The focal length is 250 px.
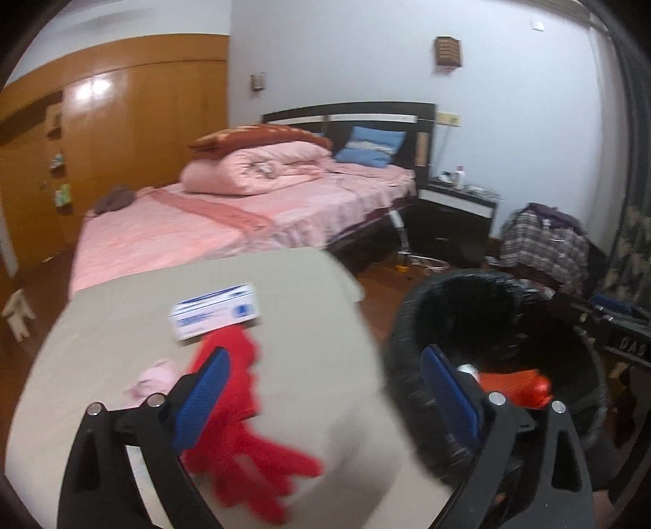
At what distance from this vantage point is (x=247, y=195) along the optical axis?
42.07 inches

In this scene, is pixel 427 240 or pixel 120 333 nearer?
pixel 120 333

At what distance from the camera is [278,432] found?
0.19m

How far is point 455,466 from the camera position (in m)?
0.13

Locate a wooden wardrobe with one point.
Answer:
[102,134]

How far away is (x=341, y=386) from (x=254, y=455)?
11.0cm

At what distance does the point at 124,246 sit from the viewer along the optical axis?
0.67m

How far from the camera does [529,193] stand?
1183 mm

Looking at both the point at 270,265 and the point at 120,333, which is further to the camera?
the point at 270,265

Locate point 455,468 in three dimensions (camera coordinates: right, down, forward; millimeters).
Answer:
(102, 150, 132)

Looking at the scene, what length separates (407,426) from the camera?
18.6 cm

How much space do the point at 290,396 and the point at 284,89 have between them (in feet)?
9.27

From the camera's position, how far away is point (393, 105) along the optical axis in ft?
4.93

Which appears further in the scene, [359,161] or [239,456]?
[359,161]

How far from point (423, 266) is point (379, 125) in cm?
113.0

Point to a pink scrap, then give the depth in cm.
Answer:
[151, 379], 18.5 cm

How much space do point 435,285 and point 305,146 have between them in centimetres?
118.1

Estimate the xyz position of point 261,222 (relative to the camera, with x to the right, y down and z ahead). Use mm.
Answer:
(-221, -187, 819)

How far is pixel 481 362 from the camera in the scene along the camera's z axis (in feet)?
1.22

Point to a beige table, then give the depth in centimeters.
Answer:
(122, 326), 28.2 centimeters
